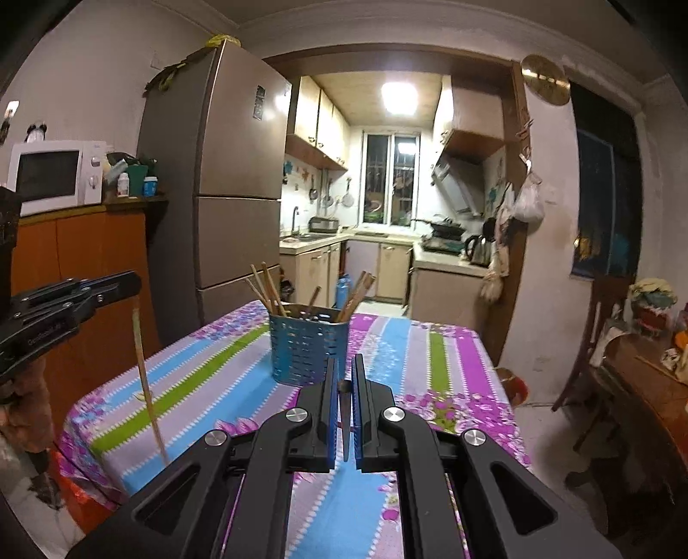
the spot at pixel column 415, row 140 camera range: 10.1 feet
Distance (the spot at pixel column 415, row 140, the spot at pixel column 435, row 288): 8.3 feet
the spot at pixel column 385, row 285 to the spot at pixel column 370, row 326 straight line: 7.9 feet
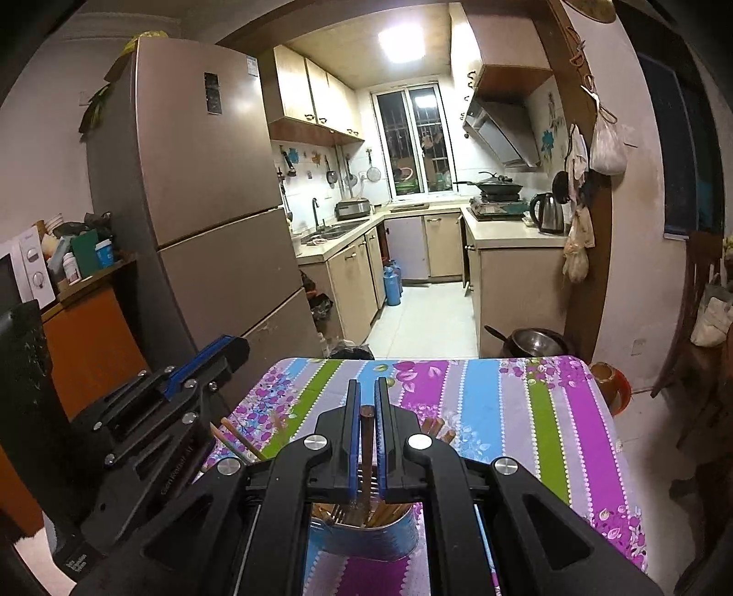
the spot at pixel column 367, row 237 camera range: 7.3 feet
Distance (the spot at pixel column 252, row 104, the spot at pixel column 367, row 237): 5.0 feet
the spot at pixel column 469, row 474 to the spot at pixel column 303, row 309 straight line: 3.7 feet
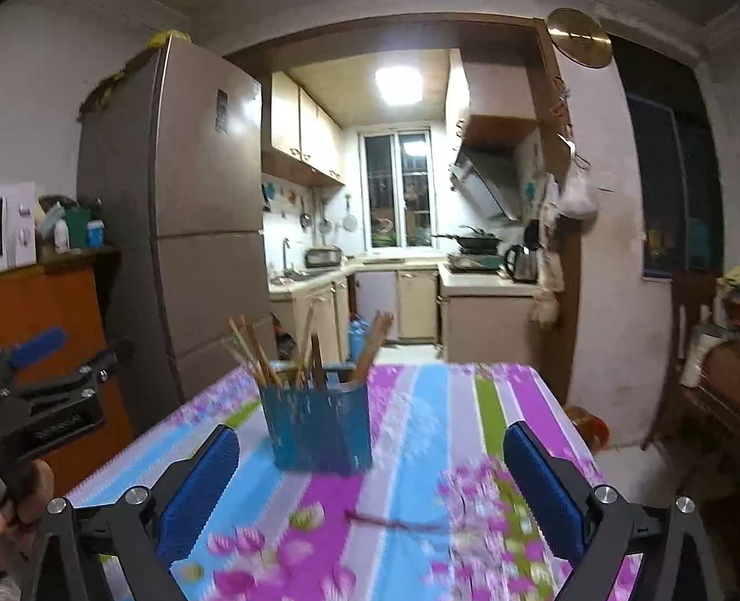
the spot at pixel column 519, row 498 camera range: 1.0 feet
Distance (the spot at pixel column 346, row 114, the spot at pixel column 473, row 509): 11.0 feet
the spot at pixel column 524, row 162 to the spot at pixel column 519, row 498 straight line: 6.6 feet
